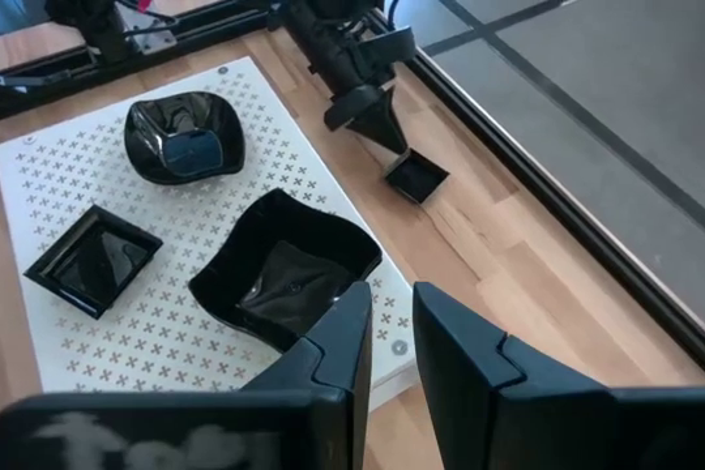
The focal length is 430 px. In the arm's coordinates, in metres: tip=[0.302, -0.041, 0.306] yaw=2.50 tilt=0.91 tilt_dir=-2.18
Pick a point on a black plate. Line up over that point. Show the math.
Black plate: at (85, 269)
Where the gripper would land: (387, 437)
Error right in the picture ≈ -0.201 m
Error up in the picture ≈ 0.083 m
Picture right, in the arm's axes = (cos(yaw), sin(yaw)) = (cos(2.50), sin(2.50)) = (-0.801, 0.598)
Picture up, in the arm's axes = (-sin(yaw), cos(yaw)) = (-0.598, -0.801)
Move = error right * picture right + error up * picture up = -0.201 * (-0.801, 0.598) + 0.083 * (-0.598, -0.801) = (0.111, -0.187) m
Target = tip + move = (0.302, -0.041) + (0.111, -0.187) = (0.413, -0.228) m
Distance to move = sqrt(0.111^2 + (-0.187)^2) = 0.217 m
Lined up already (within 0.02 m)? 0.217 >= 0.02, so no
